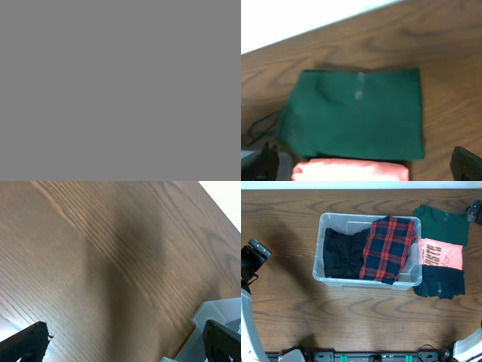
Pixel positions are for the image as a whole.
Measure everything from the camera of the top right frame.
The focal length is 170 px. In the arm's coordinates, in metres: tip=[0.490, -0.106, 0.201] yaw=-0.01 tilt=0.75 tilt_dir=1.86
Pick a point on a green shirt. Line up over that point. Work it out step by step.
Green shirt: at (355, 112)
Where the gripper would land: (397, 151)
Offset right in the picture ≈ -0.069 m
Offset up in the picture ≈ 0.064 m
Picture right, in the arm's axes = (cos(yaw), sin(yaw)) = (cos(-0.01), sin(-0.01)) = (1.000, -0.010)
Picture up, in the arm's axes = (-sin(yaw), cos(yaw)) = (0.010, 1.000)
Move = offset right × picture right + offset up × picture up = -0.069 × (1.000, -0.010) + 0.064 × (0.010, 1.000) = (-0.068, 0.065) m
Target = tip + move = (0.490, -0.106) + (-0.068, 0.065) = (0.422, -0.041) m
Distance to move = √((-0.068)² + 0.065²) = 0.094 m
Lined up before the move (within 0.02 m)? 0.094 ≥ 0.02, so no
